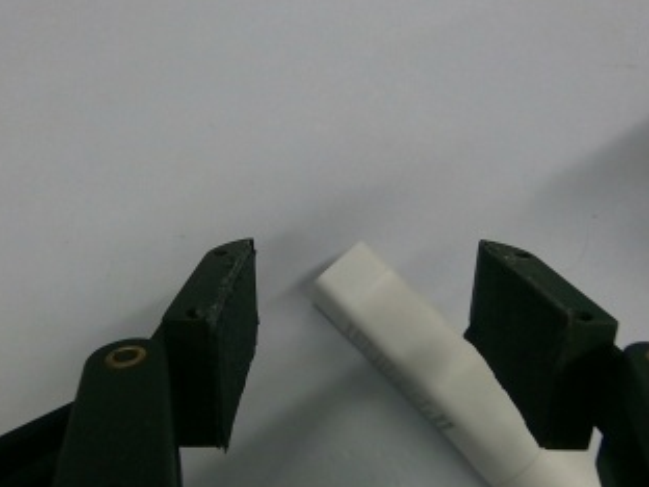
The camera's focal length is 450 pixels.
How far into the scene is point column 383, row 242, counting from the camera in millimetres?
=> About 156 mm.
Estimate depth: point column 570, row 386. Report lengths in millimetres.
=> About 71 mm.
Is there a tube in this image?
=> Yes.
